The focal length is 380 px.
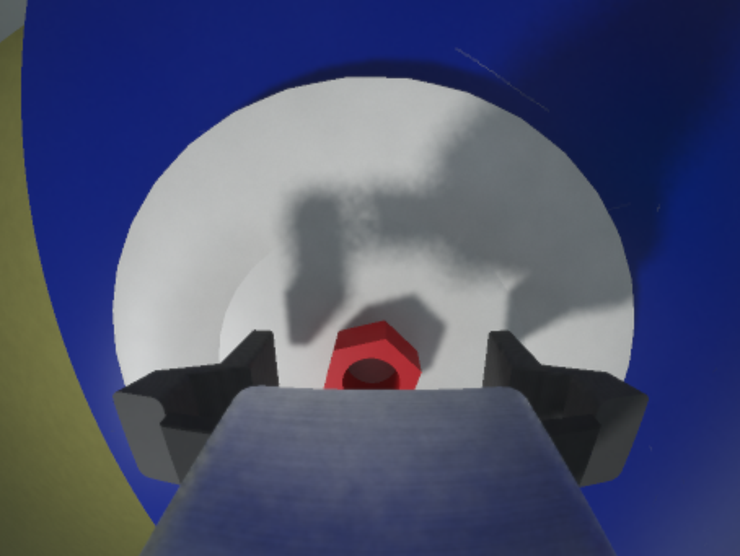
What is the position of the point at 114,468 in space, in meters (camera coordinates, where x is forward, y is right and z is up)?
(1.164, -1.034, -0.776)

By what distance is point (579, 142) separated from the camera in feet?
0.416

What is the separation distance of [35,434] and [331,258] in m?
1.976

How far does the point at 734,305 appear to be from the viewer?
144 mm

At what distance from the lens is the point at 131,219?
0.455 feet

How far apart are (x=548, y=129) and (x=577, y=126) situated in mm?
14

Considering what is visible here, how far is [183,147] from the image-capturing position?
0.428ft

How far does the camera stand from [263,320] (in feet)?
0.477

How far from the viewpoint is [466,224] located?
131 millimetres

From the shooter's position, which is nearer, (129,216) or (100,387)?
(129,216)

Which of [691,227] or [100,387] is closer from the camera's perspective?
[691,227]

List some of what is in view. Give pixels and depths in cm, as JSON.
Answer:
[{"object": "plate", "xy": [372, 240], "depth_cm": 13.6}, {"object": "nut", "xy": [372, 346], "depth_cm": 12.9}]

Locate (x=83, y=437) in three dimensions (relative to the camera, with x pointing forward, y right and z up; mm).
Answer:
(1128, -1146, -643)

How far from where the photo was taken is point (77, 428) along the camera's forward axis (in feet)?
3.659

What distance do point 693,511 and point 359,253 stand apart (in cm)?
35.5

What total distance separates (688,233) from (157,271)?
0.234 meters

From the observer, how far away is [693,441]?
0.171 m
